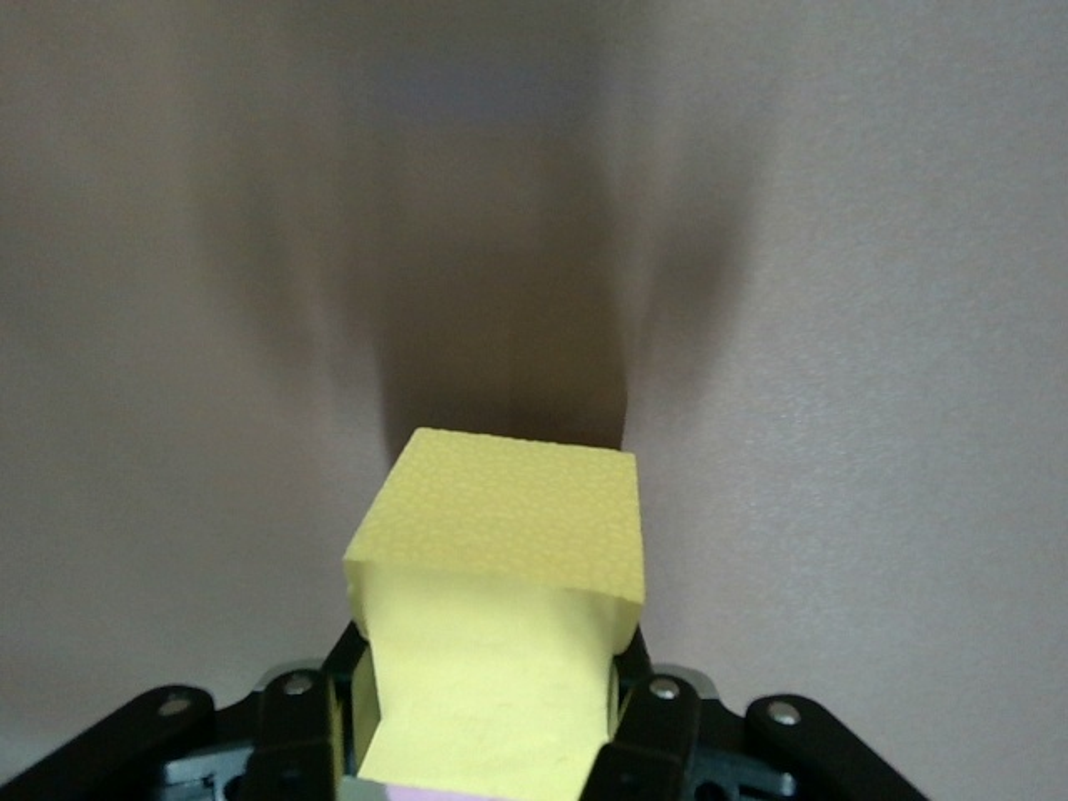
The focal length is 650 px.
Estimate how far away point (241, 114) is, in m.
0.169
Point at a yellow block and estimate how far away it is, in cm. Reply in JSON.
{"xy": [494, 574], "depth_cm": 11.8}
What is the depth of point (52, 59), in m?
0.173
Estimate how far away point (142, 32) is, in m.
0.165
